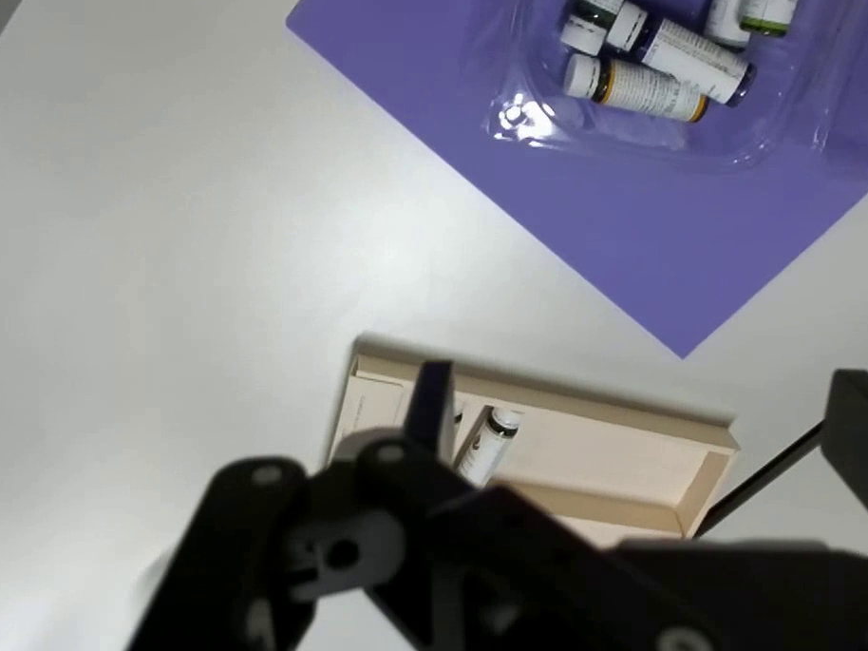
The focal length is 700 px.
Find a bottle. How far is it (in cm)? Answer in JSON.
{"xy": [659, 44], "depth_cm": 35.7}
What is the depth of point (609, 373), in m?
0.50
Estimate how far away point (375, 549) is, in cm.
11.5
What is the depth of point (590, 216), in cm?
43.5
